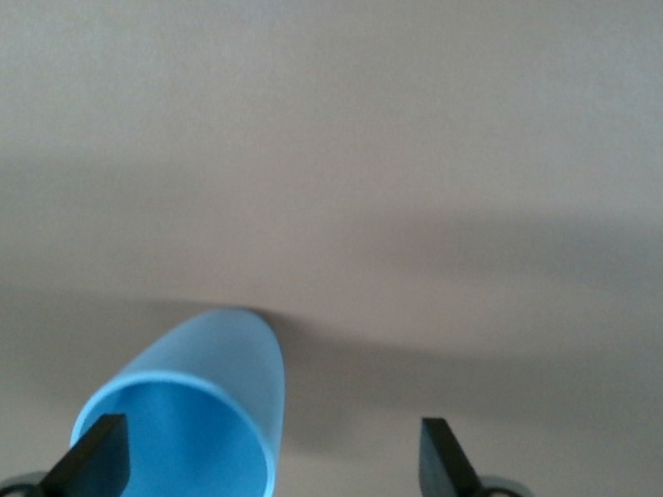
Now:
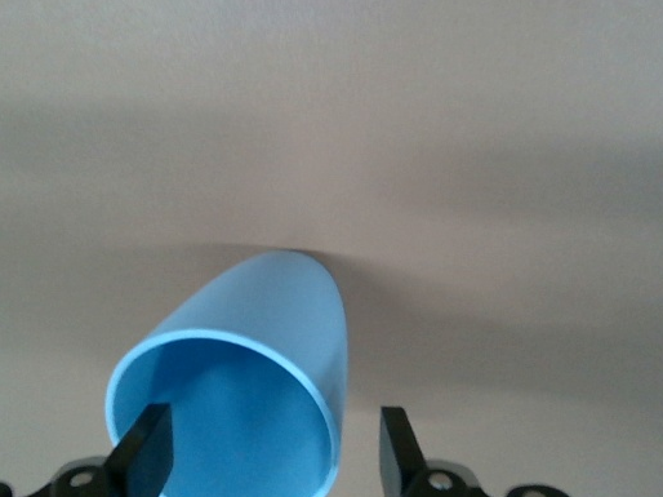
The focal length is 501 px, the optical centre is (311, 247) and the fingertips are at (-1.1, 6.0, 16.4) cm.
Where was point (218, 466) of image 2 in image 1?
[162, 495]
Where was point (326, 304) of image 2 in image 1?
[270, 356]
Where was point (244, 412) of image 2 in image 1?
[191, 448]
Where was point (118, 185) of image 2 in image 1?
[70, 241]
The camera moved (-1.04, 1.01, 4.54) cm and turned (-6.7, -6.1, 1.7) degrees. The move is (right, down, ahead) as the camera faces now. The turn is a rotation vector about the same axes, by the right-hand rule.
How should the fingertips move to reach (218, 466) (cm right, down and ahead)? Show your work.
Match in image 1: (162, 495)
Lens distortion: too large to triangulate
Depth ≈ 16.8 cm
Right of the camera = (x - centre x) × depth / focal length = (218 - 311) × 16.8 / 501 = -3.1 cm
Down from the camera = (y - centre y) × depth / focal length = (466 - 247) × 16.8 / 501 = 7.3 cm
Offset = (right, down, depth) - fingertips = (-3.1, 7.3, 16.8) - (-1.1, 6.0, 16.4) = (-2.0, 1.3, 0.4) cm
Between the fingers? maybe
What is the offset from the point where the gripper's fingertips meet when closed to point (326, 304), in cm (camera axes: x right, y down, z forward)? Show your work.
Match in image 1: (270, 356)
Lens distortion: small
Without the rotation = (270, 356) rotated by (6.7, 6.1, -1.7) degrees = (326, 296)
Parallax in y = 296 - 304 = -8 px, too small to triangulate
Depth ≈ 19.3 cm
Right of the camera = (x - centre x) × depth / focal length = (326 - 311) × 19.3 / 501 = 0.6 cm
Down from the camera = (y - centre y) × depth / focal length = (304 - 247) × 19.3 / 501 = 2.2 cm
Offset = (right, down, depth) - fingertips = (0.6, 2.2, 19.3) - (-1.1, 6.0, 16.4) = (1.7, -3.8, 2.9) cm
Between the fingers? no
